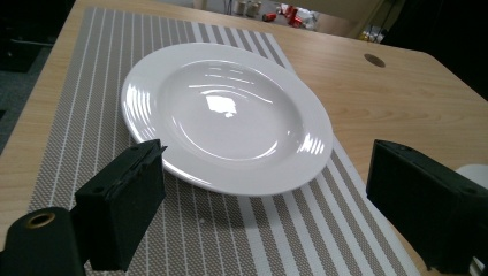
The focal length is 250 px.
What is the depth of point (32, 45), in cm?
118.4
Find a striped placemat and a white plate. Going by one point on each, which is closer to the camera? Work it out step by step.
Striped placemat: at (311, 231), depth ≈ 21.9 cm
White plate: at (236, 116), depth ≈ 27.9 cm
Depths: 21.9 < 27.9
Closer: striped placemat
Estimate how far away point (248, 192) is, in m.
0.18
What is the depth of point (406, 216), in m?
0.07
